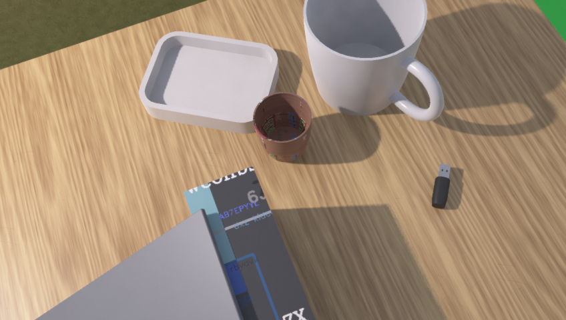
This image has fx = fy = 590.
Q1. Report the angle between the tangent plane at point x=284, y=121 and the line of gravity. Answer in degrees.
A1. 14

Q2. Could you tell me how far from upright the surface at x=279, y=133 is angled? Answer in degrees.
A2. 90

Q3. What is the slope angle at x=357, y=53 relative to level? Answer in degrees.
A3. 0

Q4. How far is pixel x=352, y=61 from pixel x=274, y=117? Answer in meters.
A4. 0.095

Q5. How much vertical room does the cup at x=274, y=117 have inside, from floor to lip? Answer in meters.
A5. 0.044

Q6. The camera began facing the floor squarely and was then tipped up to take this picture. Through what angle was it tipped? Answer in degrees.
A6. 27

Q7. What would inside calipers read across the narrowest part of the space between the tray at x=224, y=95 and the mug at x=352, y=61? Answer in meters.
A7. 0.031

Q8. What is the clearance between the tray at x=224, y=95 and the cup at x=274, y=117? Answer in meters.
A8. 0.006

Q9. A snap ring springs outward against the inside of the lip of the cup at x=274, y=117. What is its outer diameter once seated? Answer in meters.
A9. 0.043

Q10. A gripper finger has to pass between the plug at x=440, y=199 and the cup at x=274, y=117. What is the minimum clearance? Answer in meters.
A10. 0.105

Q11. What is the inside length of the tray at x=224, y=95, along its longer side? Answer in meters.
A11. 0.101

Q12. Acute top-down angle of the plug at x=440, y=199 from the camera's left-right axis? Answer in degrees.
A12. 75

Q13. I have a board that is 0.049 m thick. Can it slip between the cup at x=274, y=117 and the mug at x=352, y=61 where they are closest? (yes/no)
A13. No

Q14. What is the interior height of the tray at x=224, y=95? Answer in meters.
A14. 0.014

